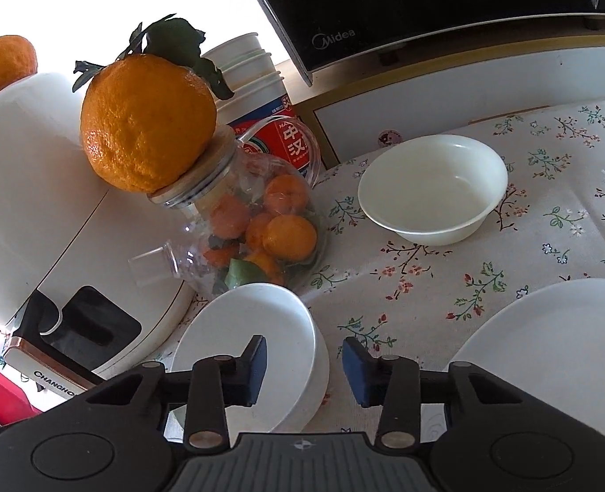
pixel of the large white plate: (x=566, y=352)
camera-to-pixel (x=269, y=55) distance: 296 millimeters
